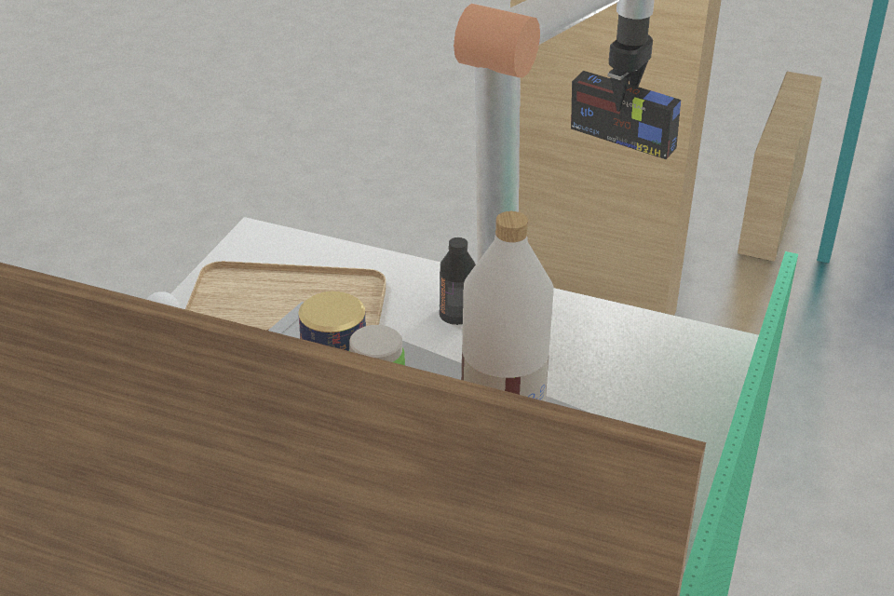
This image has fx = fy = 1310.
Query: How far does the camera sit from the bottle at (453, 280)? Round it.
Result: 2.1 m
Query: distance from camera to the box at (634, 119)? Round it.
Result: 2.1 m
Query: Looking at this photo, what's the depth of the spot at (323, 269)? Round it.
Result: 2.2 m
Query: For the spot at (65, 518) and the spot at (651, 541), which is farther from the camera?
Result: the spot at (65, 518)
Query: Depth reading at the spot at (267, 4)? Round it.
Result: 5.1 m
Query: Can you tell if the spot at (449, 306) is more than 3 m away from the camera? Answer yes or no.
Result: no
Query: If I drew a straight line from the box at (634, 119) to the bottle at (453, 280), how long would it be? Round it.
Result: 0.4 m
